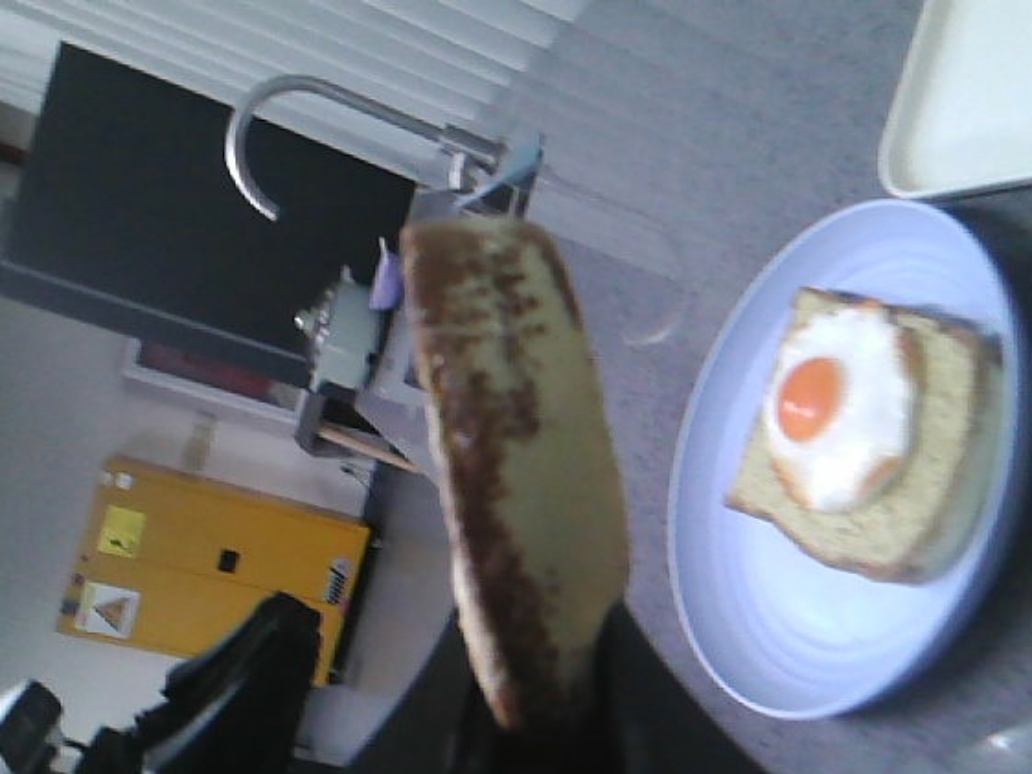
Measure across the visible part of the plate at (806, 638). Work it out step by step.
Real size ≈ 20.9 cm
Opposite edges: (768, 714), (936, 210)
Size in pixels = √((936 − 768)² + (714 − 210)²) = 531 px
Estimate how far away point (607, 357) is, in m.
0.716
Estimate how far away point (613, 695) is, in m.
0.087
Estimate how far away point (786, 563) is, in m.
0.422
